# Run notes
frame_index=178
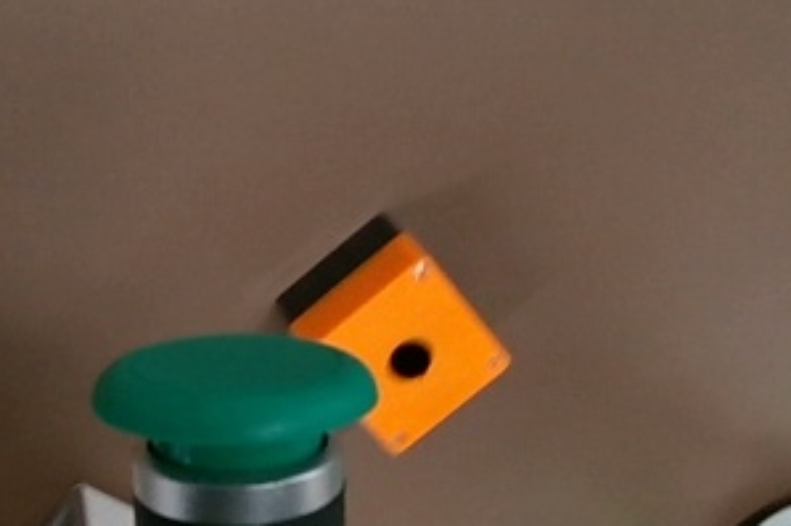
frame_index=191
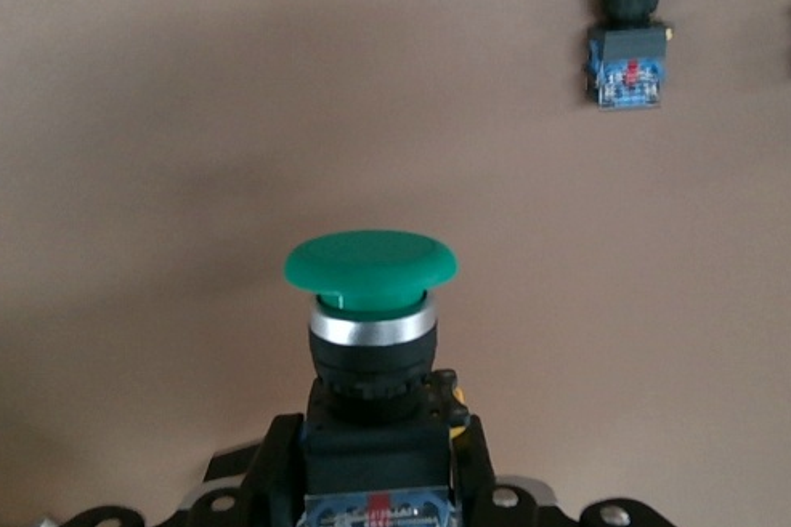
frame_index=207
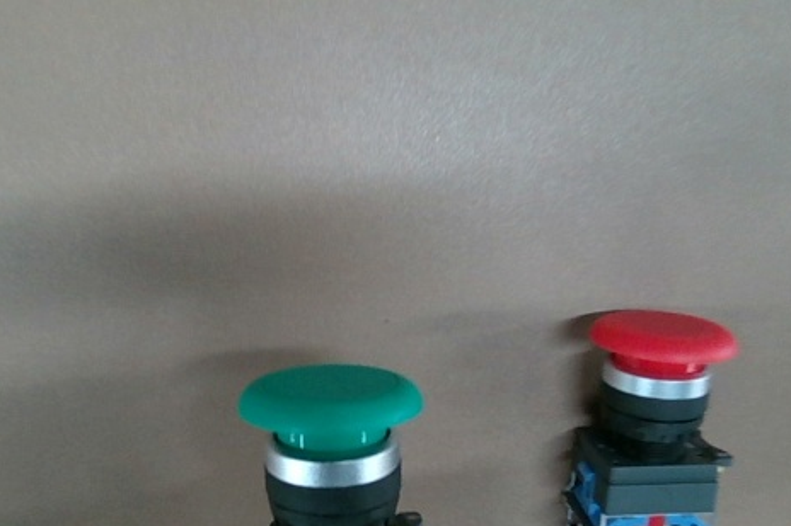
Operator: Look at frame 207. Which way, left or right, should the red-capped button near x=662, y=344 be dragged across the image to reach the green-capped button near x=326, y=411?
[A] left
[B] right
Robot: [A]
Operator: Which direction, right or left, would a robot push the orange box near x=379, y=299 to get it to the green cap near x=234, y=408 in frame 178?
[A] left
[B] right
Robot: [A]
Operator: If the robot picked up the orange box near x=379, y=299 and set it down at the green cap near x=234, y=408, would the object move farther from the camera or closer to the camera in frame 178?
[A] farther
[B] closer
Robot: [B]
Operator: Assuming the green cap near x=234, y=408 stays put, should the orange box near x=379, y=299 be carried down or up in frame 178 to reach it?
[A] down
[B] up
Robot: [A]
